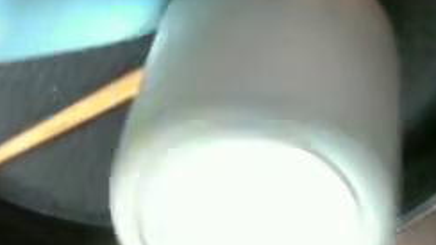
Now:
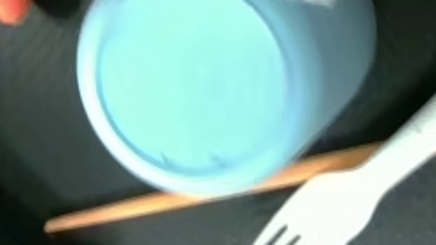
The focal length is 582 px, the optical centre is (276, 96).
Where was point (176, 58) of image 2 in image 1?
out of view
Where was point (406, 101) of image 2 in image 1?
out of view
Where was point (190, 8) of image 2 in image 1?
out of view
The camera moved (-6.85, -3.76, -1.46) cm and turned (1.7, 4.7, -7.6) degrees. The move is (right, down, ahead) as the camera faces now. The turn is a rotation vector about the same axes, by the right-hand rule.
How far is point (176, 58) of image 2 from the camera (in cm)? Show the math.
Match in image 1: out of view, so can't triangulate
Estimated depth ~ 13.1 cm
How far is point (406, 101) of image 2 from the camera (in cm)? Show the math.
Match in image 1: out of view, so can't triangulate
Estimated depth ~ 20.4 cm
